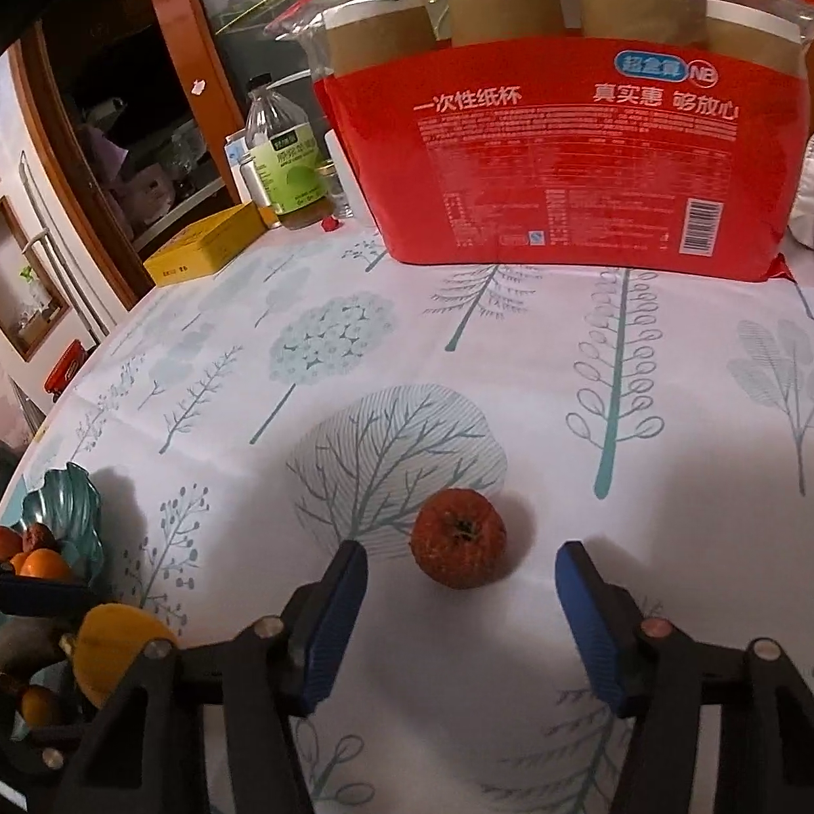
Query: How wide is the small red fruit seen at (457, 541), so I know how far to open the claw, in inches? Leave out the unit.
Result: 1.2
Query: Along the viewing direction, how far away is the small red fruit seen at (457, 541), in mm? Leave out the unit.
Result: 116
